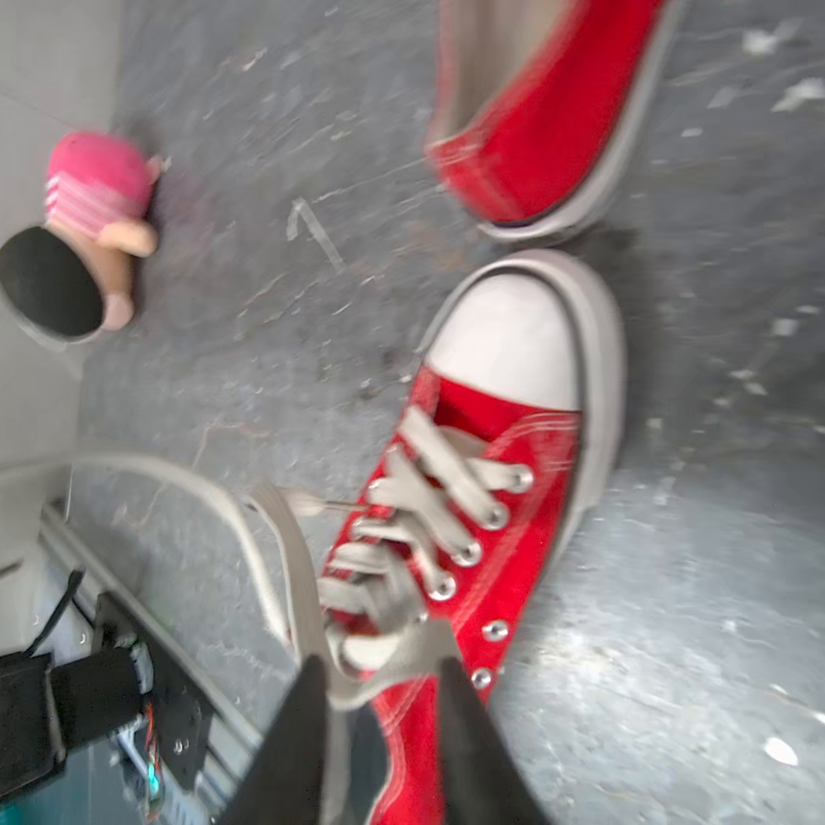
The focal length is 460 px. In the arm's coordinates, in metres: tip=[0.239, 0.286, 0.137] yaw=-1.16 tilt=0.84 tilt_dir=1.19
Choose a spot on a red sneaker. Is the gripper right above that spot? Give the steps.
Red sneaker: at (491, 474)
Where the gripper would land: (576, 567)
Error right in the picture ≈ -0.014 m
Error up in the picture ≈ 0.037 m
Picture right, in the arm's axes = (cos(yaw), sin(yaw)) = (cos(-1.16), sin(-1.16)) = (0.399, -0.917)
Picture up, in the arm's axes = (-sin(yaw), cos(yaw)) = (0.917, 0.399)
Move = error right × picture right + error up × picture up = -0.014 × (0.399, -0.917) + 0.037 × (0.917, 0.399) = (0.028, 0.028) m
Goal = tip + move = (0.239, 0.286) + (0.028, 0.028) = (0.267, 0.314) m
Distance to move = √(0.028² + 0.028²) = 0.040 m
Lined up (within 0.02 m)? 0.040 ≥ 0.02, so no
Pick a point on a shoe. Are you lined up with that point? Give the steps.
Shoe: at (546, 67)
Where the gripper would land: (576, 567)
Error right in the picture ≈ 0.015 m (measured parallel to the ground, though from here the point appears left of the landing spot)
Error up in the picture ≈ 0.157 m
Picture right, in the arm's axes = (cos(yaw), sin(yaw)) = (cos(-1.16), sin(-1.16)) = (0.399, -0.917)
Picture up, in the arm's axes = (-sin(yaw), cos(yaw)) = (0.917, 0.399)
Move = error right × picture right + error up × picture up = 0.015 × (0.399, -0.917) + 0.157 × (0.917, 0.399) = (0.150, 0.049) m
Goal = tip + move = (0.239, 0.286) + (0.150, 0.049) = (0.389, 0.335) m
Distance to move = √(0.150² + 0.049²) = 0.158 m
Lined up (within 0.02 m)? 0.158 ≥ 0.02, so no
